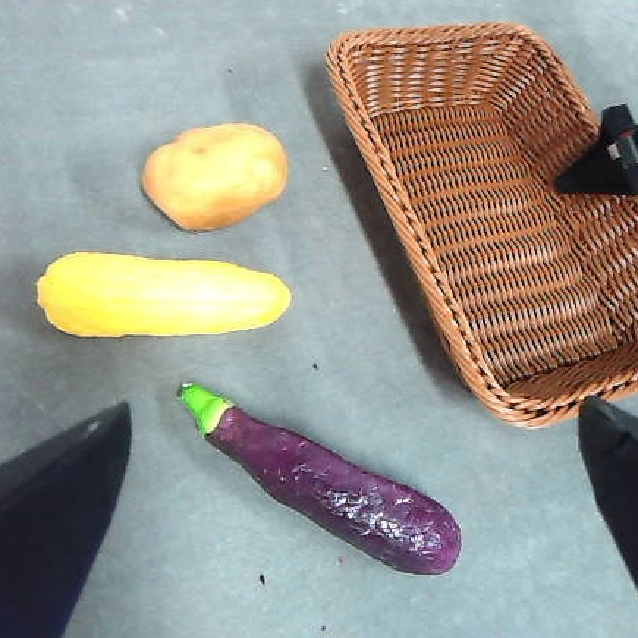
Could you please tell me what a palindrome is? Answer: A palindrome is a word or phrase that reads the same forwards and backwards, such as "level".
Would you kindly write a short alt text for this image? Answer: Three vegetables lie beside an empty woven basket, with dark gripper fingers at the edges of the view.
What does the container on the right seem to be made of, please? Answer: Woven wicker or a similar material
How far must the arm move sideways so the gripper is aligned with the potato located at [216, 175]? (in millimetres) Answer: left by 82 millimeters
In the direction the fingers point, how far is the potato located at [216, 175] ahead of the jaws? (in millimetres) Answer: 273 millimeters
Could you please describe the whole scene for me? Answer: A potato, a long yellow vegetable and a purple eggplant with a green stem lie on a grey-green surface. An empty brown basket sits to their right. Dark, pointed gripper fingers show at the lower left and right edges, and another black object reaches over the basket's right side.
